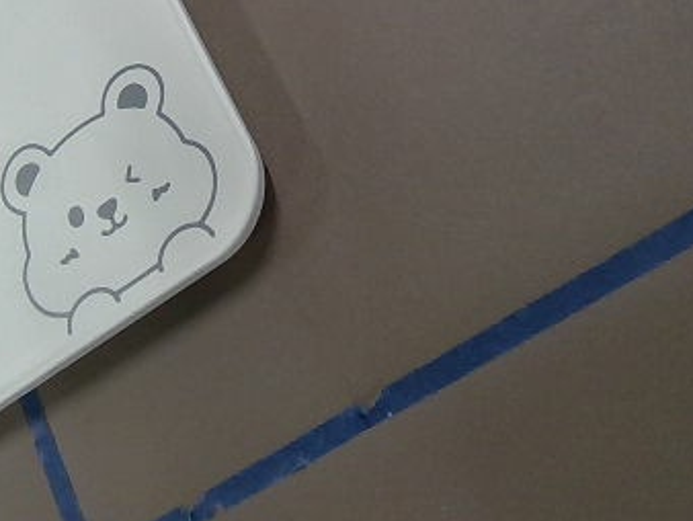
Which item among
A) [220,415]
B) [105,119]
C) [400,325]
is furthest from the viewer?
[105,119]

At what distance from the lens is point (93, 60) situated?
1.316 feet

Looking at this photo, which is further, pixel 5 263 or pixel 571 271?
pixel 5 263

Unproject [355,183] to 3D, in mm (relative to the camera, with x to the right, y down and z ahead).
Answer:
(3, -28, 349)

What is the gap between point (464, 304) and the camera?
1.078 ft

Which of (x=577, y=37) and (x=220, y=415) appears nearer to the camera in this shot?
(x=577, y=37)

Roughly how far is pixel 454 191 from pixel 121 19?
0.168 meters

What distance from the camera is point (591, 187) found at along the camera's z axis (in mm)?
318

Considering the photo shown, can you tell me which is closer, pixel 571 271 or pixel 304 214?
pixel 571 271

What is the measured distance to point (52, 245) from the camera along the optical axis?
395mm

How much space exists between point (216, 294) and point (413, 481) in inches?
3.98

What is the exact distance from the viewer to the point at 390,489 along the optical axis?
329 mm

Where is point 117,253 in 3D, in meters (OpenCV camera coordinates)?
(-0.093, -0.003, 0.381)

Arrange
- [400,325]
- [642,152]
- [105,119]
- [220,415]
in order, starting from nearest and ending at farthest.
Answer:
[642,152] → [400,325] → [220,415] → [105,119]

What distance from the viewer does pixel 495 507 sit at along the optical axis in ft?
1.037

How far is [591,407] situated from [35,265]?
0.230 m

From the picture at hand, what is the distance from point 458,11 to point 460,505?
0.171m

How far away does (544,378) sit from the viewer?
0.316 m

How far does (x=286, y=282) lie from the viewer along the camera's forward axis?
1.163 ft

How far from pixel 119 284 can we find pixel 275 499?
0.106 meters

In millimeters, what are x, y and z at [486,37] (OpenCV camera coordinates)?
(50, -79, 338)

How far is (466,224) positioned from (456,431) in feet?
0.228

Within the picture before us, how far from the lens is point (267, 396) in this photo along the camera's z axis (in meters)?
0.351
